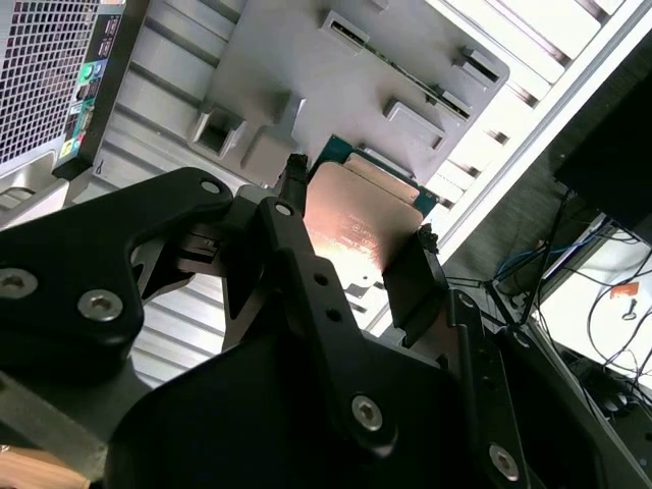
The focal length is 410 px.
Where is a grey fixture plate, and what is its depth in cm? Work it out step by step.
Pixel: (281, 51)
Edge pixels: (209, 89), (497, 91)
Size in the image = sqrt((497 - 209)^2 + (91 - 89)^2) = 288 px
Physical size: about 25.1 cm
Depth = focal length * physical size / size in the image = 410 * 25.1 / 288 = 35.7 cm
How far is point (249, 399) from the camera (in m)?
0.063
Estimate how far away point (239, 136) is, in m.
0.358
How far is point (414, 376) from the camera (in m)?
0.083
